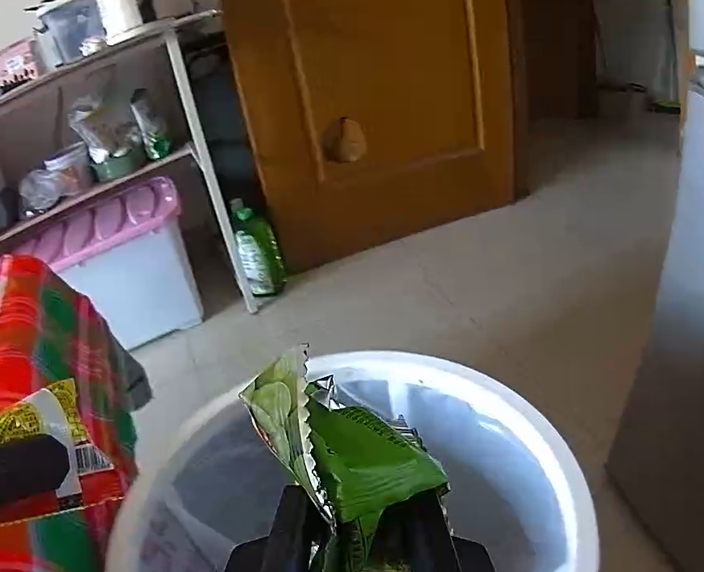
camera distance: the spot at pixel (x=636, y=402) less than the spot at pixel (x=115, y=170)? Answer yes or no.
Answer: Yes
So how far away from us is the spot at pixel (x=171, y=246) in this picture, in inches?
Answer: 42.9 inches
Between the spot at pixel (x=170, y=58) and the spot at pixel (x=568, y=551), what's closest to the camera?
Answer: The spot at pixel (x=568, y=551)
